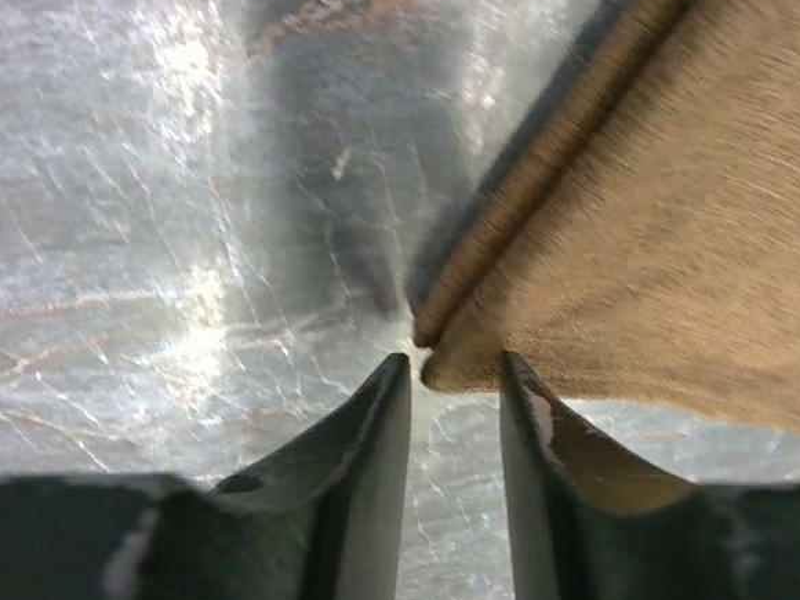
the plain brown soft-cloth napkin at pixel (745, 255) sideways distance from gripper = Right by 0.075 m
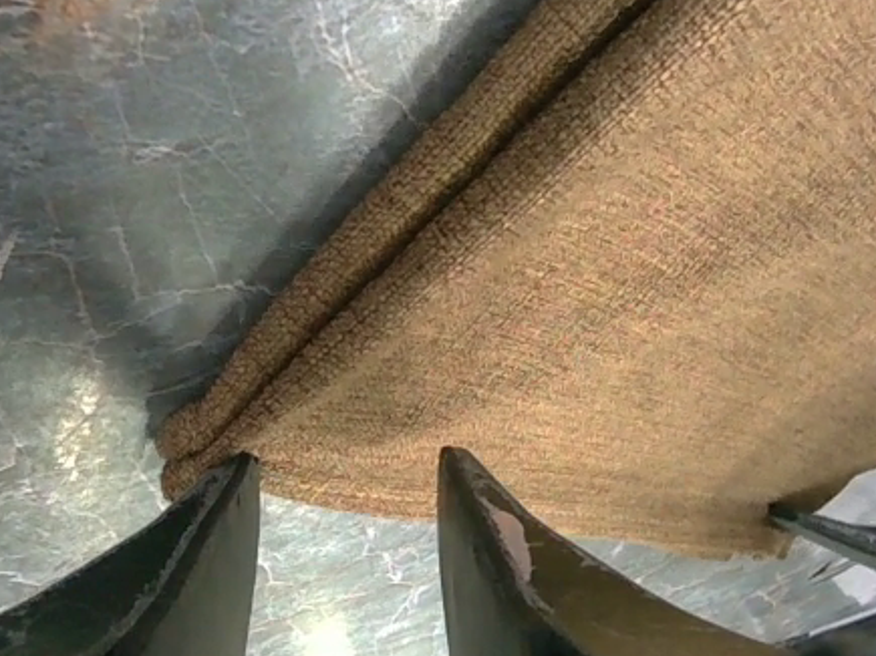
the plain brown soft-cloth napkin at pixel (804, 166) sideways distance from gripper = Right by 0.078 m
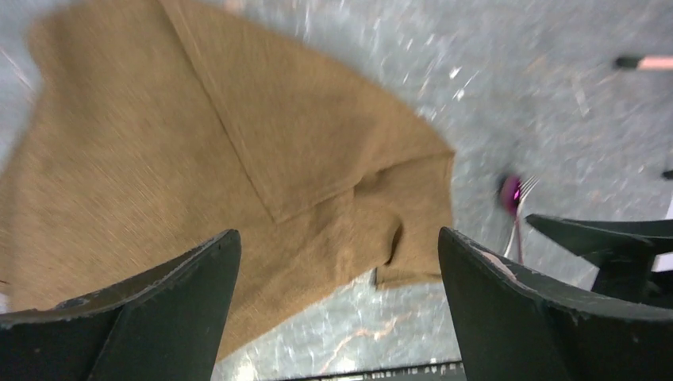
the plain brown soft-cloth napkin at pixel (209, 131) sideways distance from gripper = Left by 0.104 m
